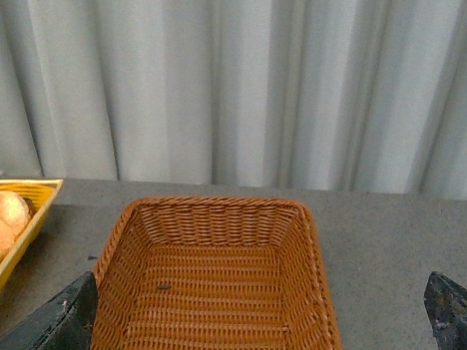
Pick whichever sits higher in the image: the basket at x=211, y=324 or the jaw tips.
The jaw tips
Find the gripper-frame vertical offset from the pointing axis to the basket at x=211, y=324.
26.5 cm down
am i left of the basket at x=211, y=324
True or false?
False
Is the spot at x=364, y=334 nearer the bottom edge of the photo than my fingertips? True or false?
True
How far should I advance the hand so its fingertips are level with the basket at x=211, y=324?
22.2 cm
